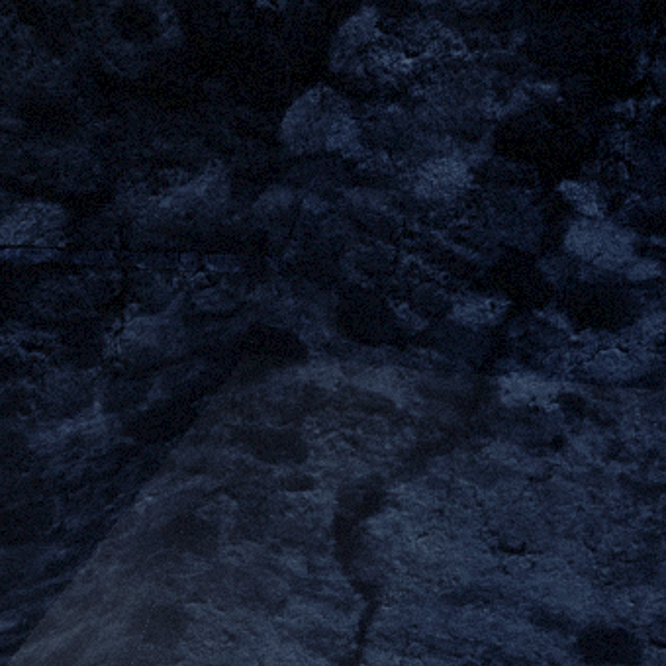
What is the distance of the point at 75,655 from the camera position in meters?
1.82

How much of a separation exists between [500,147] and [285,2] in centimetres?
61

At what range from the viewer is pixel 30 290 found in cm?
112

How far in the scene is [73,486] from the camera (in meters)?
1.46

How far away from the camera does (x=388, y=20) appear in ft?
4.28

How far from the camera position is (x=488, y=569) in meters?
1.99

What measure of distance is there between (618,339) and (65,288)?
52.7 inches

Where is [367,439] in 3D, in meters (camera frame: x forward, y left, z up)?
(1.76, -0.08, -0.27)

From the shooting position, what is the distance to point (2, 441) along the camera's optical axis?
1256 mm

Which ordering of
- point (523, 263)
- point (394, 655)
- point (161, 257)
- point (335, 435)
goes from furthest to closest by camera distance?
point (394, 655) > point (335, 435) > point (523, 263) > point (161, 257)

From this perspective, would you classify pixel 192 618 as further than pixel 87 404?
Yes

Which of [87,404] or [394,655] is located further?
[394,655]

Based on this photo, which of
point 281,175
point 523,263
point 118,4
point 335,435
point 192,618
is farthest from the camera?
point 192,618

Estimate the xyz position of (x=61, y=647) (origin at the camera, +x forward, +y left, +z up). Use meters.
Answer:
(1.75, 0.75, -0.85)

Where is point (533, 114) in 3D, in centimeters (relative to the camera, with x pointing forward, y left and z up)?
(143, -44, 50)

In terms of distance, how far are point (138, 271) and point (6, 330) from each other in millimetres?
280

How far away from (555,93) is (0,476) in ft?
4.82

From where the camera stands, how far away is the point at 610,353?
1.72m

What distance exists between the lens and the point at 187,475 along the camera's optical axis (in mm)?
1711

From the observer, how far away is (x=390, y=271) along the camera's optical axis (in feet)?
5.11

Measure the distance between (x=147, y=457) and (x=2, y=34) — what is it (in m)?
1.06

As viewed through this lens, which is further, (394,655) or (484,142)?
(394,655)

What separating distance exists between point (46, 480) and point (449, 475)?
3.46 feet
